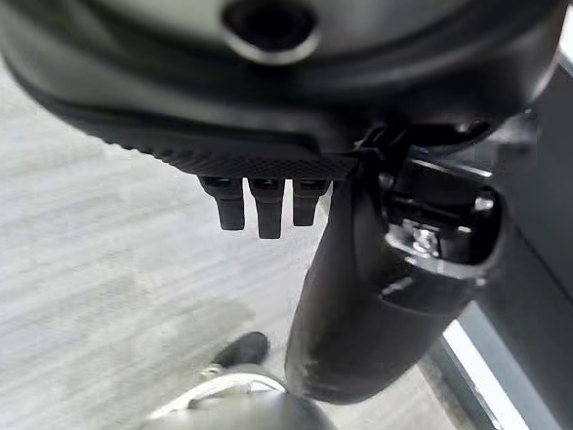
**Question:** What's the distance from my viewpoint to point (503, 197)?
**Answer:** 2.3 in from the camera.

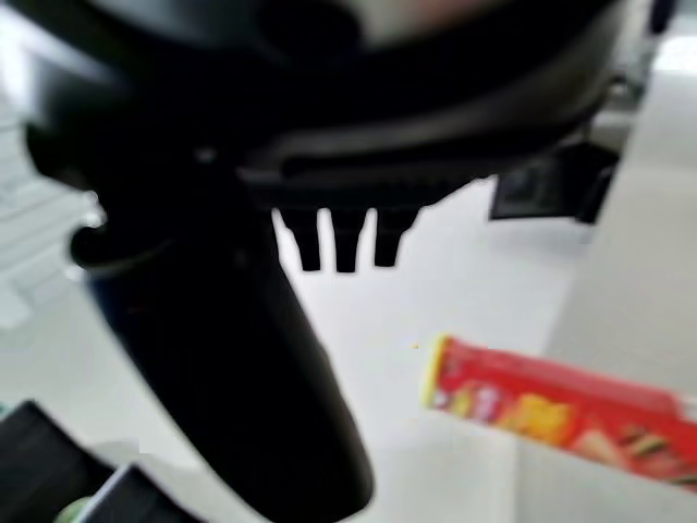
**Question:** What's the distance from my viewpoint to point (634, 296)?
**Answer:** 16.8 in from the camera.

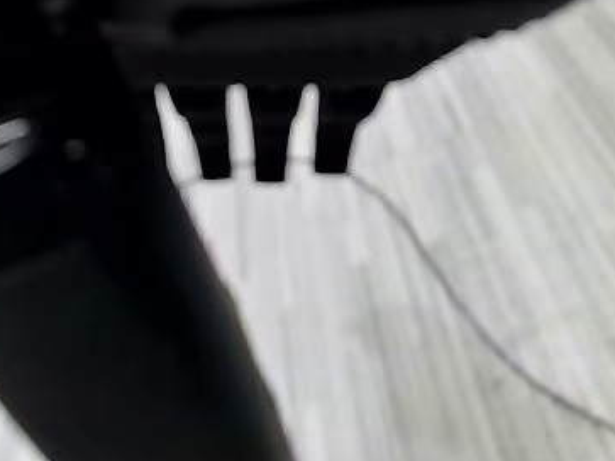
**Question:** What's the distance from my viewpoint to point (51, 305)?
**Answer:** 2.3 in from the camera.

